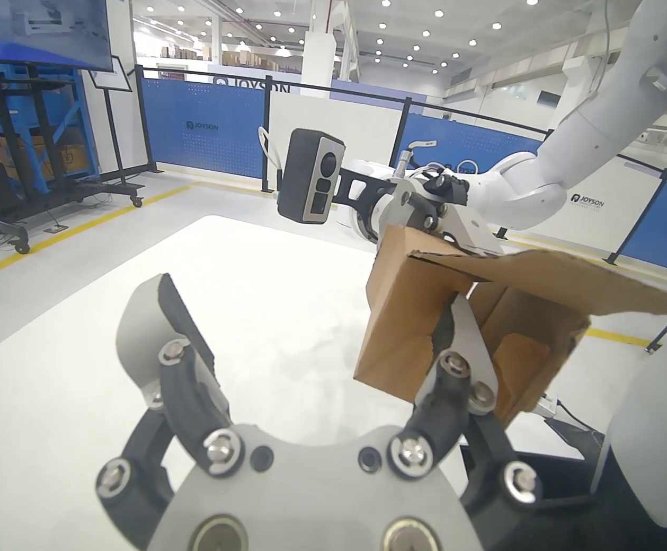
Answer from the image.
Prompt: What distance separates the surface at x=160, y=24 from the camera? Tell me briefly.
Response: The camera is 3.41 m from the surface at x=160, y=24.

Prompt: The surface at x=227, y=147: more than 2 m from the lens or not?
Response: yes

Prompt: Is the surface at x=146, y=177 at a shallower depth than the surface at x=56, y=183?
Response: no

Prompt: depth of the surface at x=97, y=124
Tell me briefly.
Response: 2.18 m.

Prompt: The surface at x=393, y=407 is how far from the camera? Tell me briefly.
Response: 0.33 m or so.

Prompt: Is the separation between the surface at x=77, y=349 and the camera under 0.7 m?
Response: yes

